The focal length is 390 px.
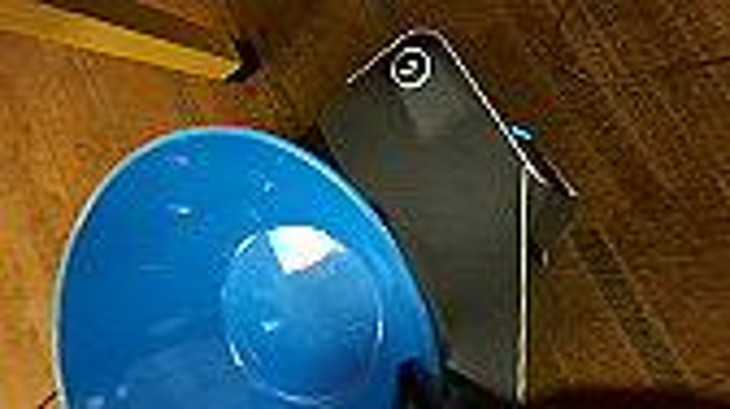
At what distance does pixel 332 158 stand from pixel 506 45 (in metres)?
0.404

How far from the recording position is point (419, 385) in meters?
0.099

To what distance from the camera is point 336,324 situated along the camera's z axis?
17.7 cm

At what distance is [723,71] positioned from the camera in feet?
1.999

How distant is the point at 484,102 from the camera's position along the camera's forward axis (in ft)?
1.614

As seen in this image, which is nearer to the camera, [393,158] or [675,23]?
[393,158]

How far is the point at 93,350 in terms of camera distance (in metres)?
0.162

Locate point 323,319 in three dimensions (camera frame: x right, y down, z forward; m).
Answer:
(-0.018, 0.053, 0.179)

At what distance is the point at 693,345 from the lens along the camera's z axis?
0.677 m

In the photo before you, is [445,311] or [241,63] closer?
[445,311]

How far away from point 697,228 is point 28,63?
6.717ft

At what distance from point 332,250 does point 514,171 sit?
356 millimetres

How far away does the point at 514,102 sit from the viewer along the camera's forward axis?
2.449 ft

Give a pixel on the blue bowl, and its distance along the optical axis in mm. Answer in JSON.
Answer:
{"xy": [219, 284], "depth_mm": 199}

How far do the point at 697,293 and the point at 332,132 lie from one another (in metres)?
0.671

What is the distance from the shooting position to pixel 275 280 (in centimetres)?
19.4

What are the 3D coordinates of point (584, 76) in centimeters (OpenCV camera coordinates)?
(38.2, -22.3, 68.0)

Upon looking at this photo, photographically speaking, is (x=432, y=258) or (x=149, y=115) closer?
(x=432, y=258)
